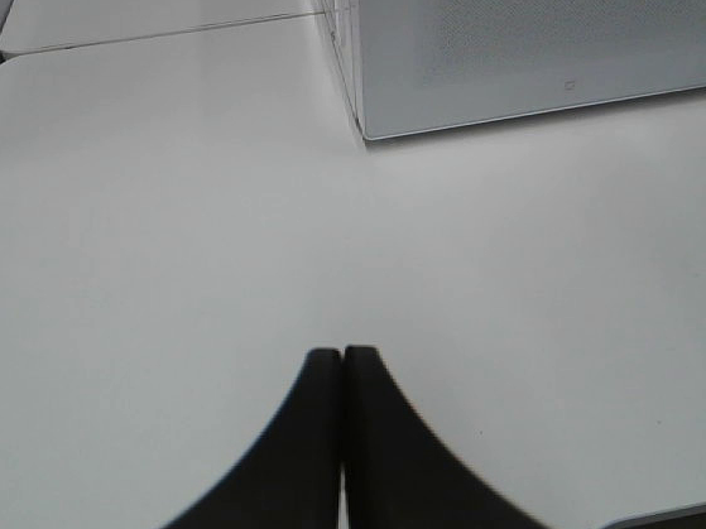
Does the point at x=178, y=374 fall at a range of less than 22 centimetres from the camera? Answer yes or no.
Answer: No
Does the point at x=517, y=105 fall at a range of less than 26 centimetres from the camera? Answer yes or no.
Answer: No
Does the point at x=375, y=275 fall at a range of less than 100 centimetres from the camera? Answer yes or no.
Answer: Yes
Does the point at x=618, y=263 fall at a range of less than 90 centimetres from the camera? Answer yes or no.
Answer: Yes
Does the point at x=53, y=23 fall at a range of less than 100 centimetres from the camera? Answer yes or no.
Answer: Yes
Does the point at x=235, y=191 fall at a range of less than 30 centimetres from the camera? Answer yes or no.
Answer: No
